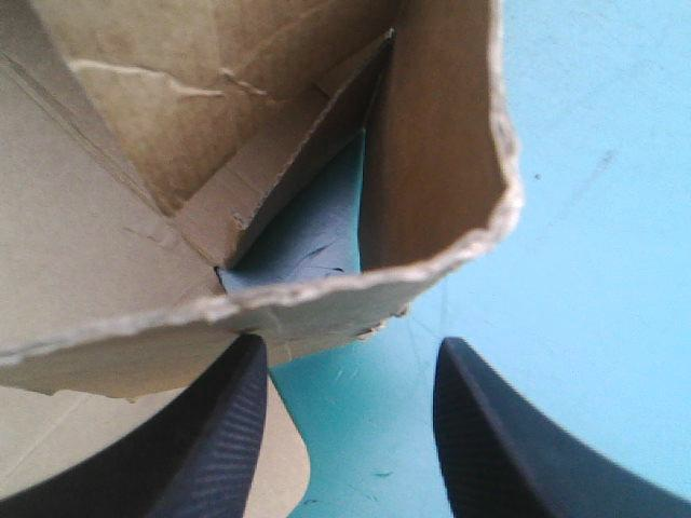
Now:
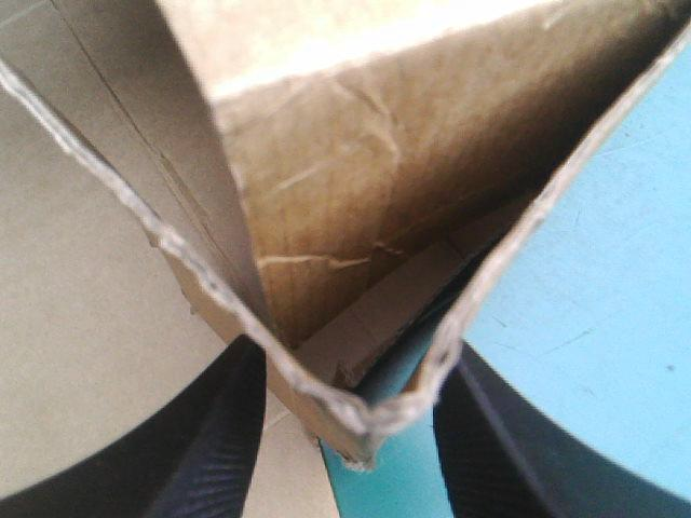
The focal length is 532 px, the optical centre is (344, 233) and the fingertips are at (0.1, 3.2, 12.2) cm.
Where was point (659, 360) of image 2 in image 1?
[528, 173]
